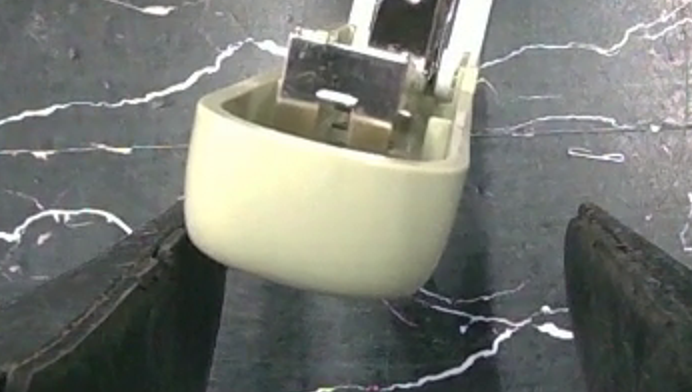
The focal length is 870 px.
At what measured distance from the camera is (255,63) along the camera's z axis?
0.201 meters

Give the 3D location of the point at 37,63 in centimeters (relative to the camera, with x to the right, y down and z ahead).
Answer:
(-7.2, -3.1, 20.5)

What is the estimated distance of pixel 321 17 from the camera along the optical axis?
0.652ft

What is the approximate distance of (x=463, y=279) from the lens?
0.641 ft

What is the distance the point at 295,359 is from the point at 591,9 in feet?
0.341

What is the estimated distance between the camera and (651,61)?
7.54 inches

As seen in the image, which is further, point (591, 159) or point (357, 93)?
point (591, 159)

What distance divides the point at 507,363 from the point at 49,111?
11.9cm

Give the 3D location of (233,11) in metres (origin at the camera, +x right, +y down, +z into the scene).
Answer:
(-0.026, -0.043, 0.201)

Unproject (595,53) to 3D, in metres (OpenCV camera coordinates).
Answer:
(0.057, -0.033, 0.193)

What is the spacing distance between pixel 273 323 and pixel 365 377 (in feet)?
0.078

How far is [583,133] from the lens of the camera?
0.193 meters

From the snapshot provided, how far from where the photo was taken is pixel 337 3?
19.8cm

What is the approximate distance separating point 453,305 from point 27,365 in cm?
12.6

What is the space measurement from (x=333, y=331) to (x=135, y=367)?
9.7 centimetres

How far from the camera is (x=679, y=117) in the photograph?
0.191 metres

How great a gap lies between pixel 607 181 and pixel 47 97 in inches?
5.13

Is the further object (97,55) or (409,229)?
(97,55)

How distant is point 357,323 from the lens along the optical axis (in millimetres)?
197

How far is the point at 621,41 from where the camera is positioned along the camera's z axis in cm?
19.2
